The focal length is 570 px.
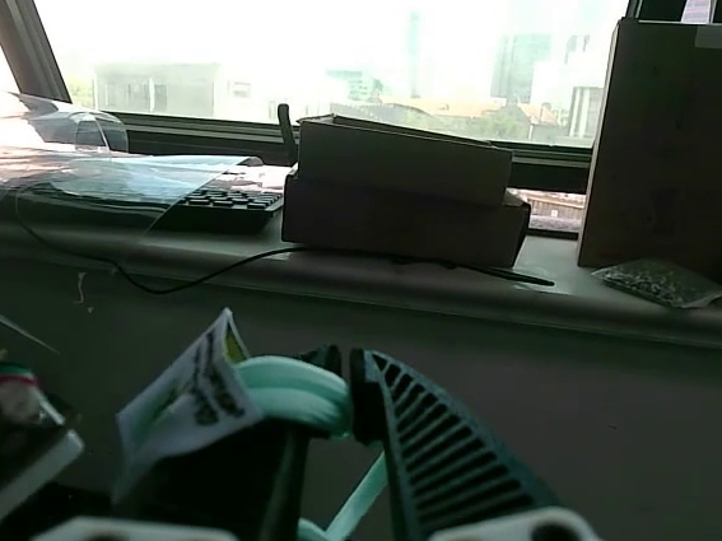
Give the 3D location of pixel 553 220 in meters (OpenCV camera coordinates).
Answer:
(0.212, -0.055, 0.625)

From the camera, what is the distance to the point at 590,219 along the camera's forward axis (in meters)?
0.47

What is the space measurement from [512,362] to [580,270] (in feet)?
0.34

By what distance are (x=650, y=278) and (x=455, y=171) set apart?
0.594ft

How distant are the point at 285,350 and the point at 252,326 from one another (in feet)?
0.11

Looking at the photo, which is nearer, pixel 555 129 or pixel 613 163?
pixel 613 163

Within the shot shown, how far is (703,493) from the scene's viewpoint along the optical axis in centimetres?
46.8

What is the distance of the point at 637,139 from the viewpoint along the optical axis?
0.43m

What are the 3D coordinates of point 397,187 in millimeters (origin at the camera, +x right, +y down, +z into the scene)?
(27, -61, 418)

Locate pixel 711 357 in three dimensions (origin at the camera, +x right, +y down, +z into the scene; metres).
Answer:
(0.267, 0.066, 0.428)

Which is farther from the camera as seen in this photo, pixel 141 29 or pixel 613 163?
pixel 141 29

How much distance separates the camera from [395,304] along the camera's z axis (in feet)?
1.43

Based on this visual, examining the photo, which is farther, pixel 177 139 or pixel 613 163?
pixel 177 139

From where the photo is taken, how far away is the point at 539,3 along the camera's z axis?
29.35 inches

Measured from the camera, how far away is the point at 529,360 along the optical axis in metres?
0.44

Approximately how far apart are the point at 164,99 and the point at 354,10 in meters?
0.31

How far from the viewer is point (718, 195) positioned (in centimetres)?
43.4

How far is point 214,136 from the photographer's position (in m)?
0.82

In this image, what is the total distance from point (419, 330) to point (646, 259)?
0.20 m

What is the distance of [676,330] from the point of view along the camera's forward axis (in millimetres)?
419

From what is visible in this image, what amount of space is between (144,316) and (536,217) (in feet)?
1.38
